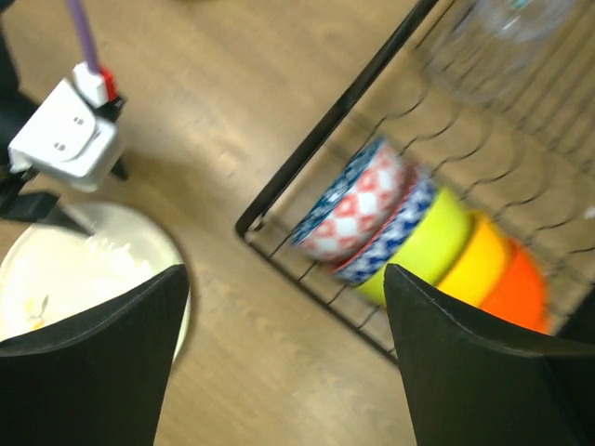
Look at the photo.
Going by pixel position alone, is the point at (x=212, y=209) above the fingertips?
Yes
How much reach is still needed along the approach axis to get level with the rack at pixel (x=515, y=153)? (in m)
Roughly 0.190 m
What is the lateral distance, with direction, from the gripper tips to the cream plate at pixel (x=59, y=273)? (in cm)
Left 24.3 cm
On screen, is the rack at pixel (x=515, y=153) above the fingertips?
Yes
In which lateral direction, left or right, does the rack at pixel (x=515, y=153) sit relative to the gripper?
Right
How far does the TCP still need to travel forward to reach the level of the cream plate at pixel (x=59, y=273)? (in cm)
Roughly 12.3 cm
